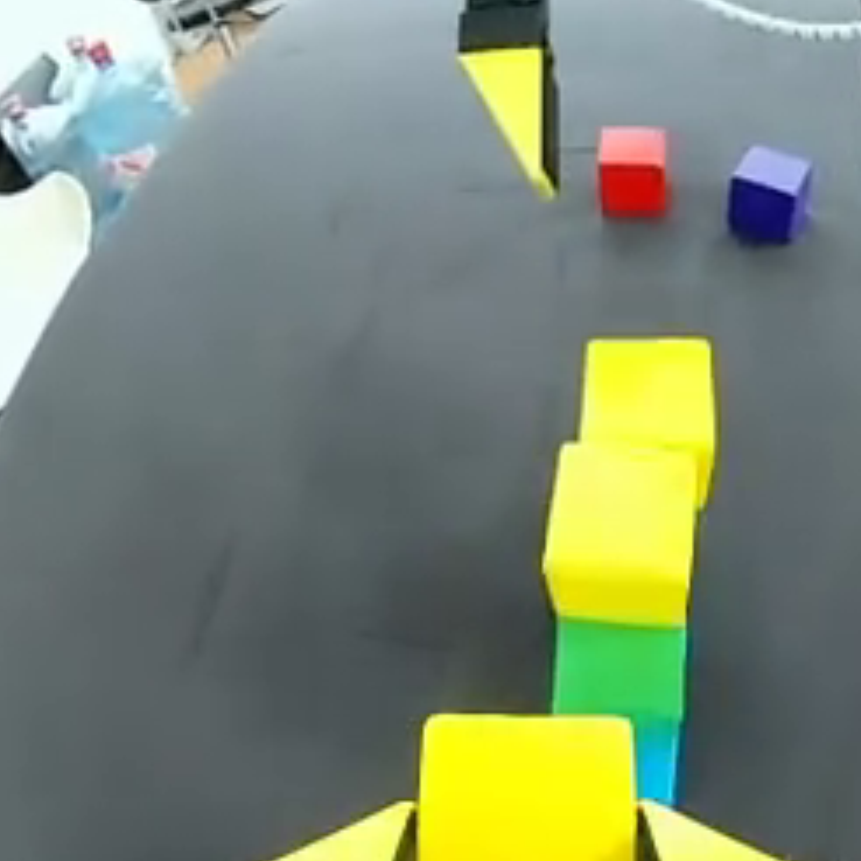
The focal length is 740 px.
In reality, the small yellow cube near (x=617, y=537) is 1.2 in wide.
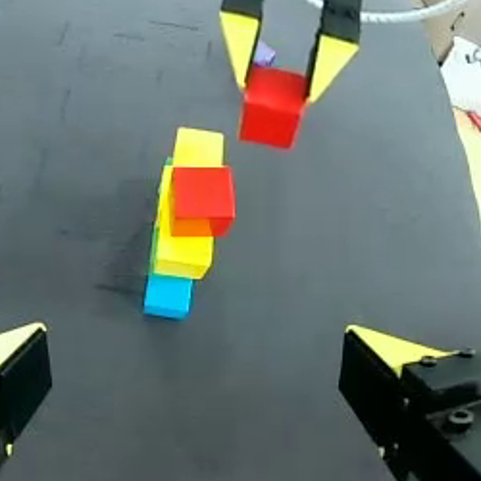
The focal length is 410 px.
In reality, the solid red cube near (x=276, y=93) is 1.2 in wide.
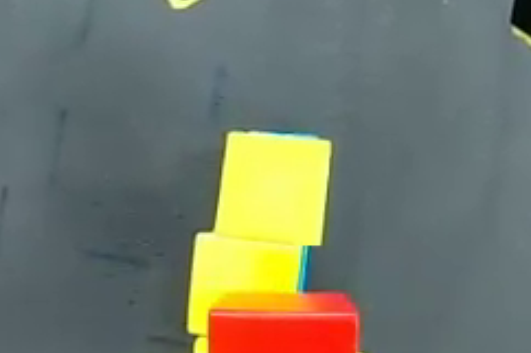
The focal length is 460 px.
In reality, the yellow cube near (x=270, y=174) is 1.2 in wide.
